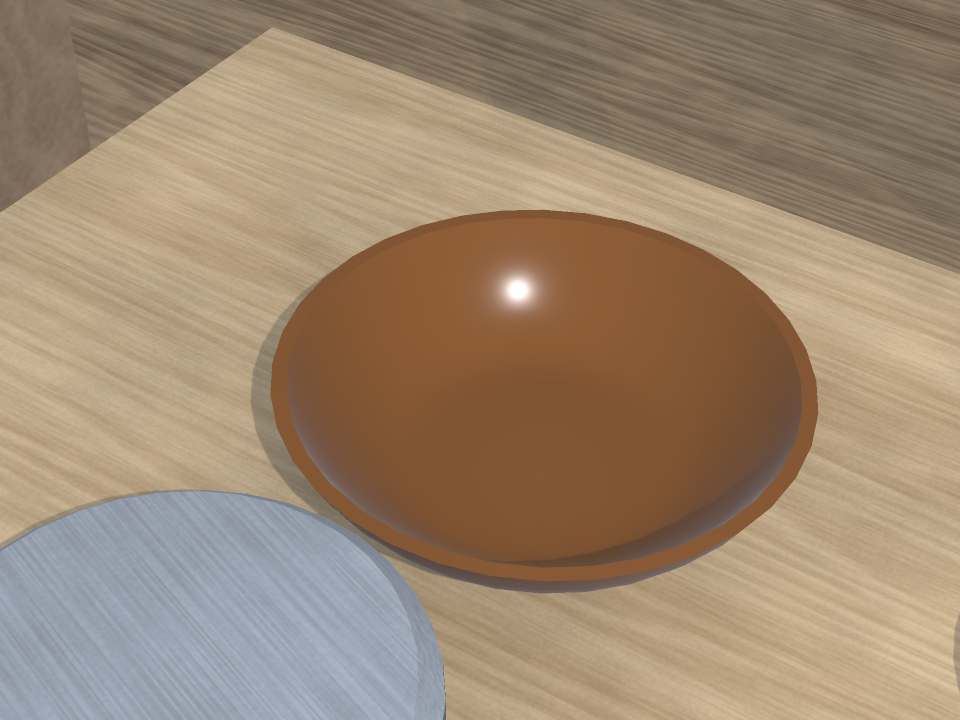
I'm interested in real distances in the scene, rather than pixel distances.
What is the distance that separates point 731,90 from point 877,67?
0.17m

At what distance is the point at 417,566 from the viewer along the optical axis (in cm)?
29.9

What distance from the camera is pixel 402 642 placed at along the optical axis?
0.24 m

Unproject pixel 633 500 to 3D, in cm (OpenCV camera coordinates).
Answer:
(3.0, 2.7, 30.7)

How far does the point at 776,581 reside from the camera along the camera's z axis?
29.8cm

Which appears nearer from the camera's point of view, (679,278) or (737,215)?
(679,278)

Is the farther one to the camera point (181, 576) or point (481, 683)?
point (481, 683)

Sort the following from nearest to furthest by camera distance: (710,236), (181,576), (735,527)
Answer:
(181,576) → (735,527) → (710,236)

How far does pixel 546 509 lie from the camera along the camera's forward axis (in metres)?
0.30

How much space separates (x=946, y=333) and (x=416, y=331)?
0.12 m

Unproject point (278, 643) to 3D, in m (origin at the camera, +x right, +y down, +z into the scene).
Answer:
(-0.031, 0.043, 0.241)

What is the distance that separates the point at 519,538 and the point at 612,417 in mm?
39

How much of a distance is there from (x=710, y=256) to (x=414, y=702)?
132 mm

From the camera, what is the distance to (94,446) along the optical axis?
32.1cm

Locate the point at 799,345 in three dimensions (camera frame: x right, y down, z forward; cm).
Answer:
(6.2, -0.3, 30.7)

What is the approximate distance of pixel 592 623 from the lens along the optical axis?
0.29 metres

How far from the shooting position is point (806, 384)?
0.980 ft

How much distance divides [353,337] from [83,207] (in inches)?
3.85

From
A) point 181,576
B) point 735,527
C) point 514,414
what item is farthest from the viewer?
point 514,414

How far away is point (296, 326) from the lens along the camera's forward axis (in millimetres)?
309

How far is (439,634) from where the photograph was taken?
0.29 meters

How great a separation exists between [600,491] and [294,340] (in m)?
0.07
